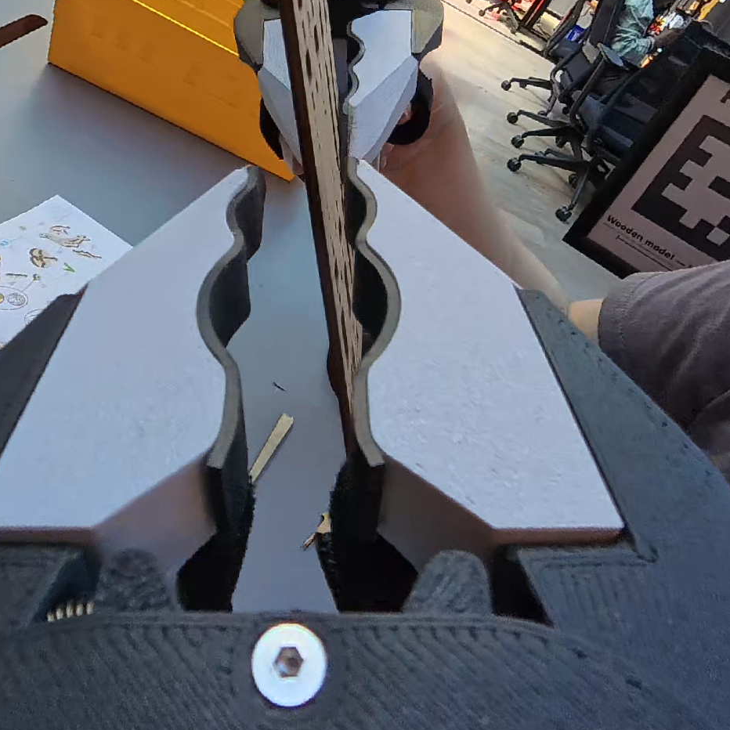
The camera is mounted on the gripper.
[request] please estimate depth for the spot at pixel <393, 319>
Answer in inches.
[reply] 3.6 in.
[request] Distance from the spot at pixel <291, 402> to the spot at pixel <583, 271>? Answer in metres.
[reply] 2.602 m.
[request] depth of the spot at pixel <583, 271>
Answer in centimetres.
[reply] 280.2 cm.
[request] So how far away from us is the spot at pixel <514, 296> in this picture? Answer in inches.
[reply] 3.8 in.
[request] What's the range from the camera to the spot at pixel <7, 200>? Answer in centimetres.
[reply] 40.9 cm.
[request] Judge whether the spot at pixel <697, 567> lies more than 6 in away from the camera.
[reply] Nope.
